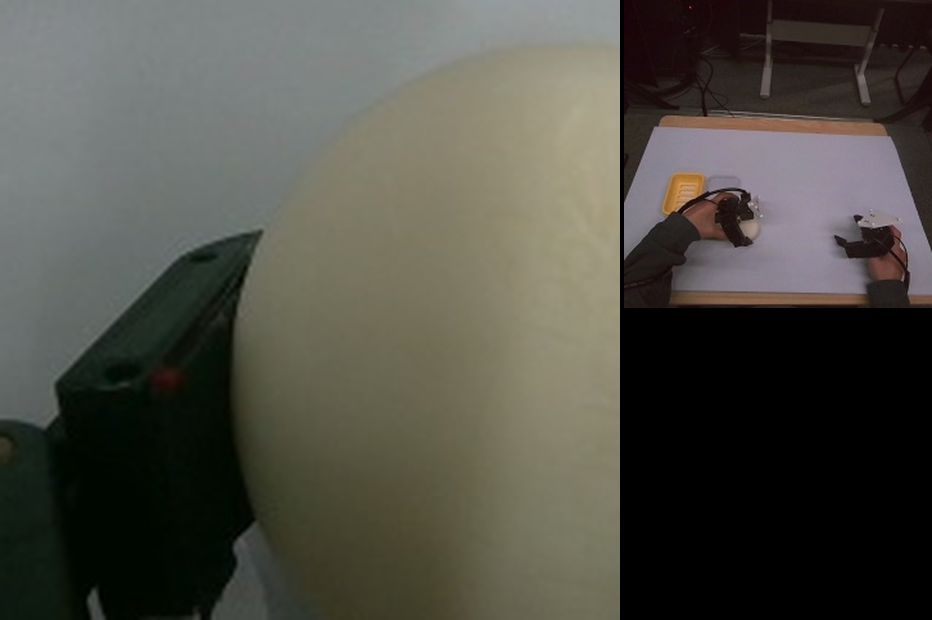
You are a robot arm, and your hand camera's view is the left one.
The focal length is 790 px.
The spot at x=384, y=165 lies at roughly 71 millimeters from the camera.
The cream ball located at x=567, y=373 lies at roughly 63 millimeters from the camera.
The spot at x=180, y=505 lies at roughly 75 millimeters from the camera.
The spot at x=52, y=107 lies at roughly 119 millimeters from the camera.
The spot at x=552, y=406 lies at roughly 64 millimeters from the camera.
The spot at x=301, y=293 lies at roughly 75 millimeters from the camera.
